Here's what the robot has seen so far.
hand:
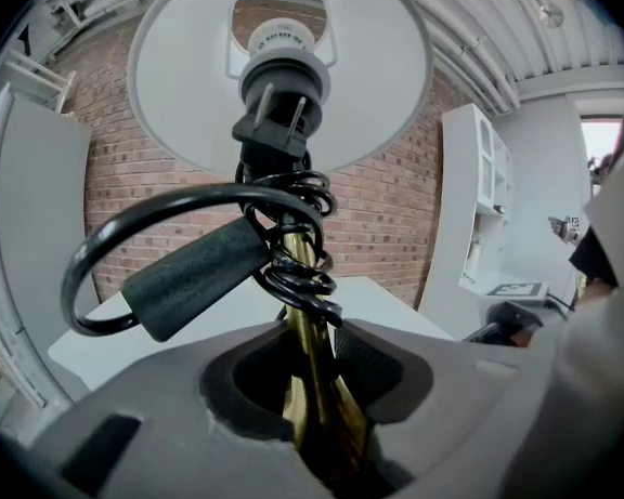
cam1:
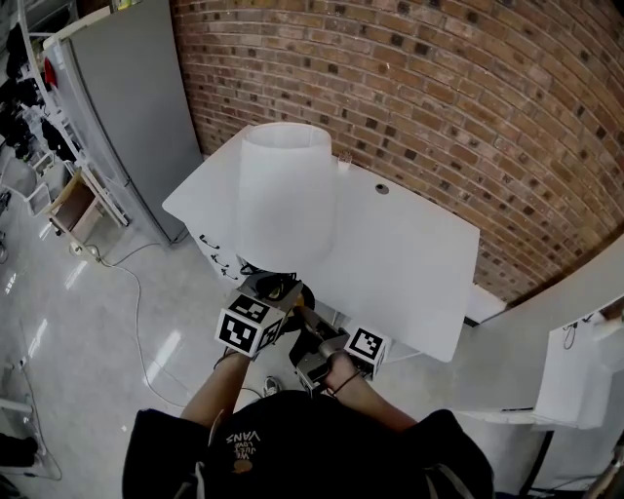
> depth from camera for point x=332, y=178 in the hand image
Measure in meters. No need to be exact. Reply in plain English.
The photo places point x=332, y=178 in the hand image at a depth of 0.77 m.
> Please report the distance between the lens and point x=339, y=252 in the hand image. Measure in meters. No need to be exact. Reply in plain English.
Point x=339, y=252 in the hand image has a depth from the camera of 0.88 m.
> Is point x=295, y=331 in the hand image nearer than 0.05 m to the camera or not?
no
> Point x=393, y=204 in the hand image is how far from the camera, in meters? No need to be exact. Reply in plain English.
From the lens, point x=393, y=204 in the hand image is about 0.91 m away.
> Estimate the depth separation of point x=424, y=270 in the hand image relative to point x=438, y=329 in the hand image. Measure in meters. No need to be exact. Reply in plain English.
Point x=424, y=270 in the hand image is farther from the camera than point x=438, y=329 in the hand image by 0.64 m.
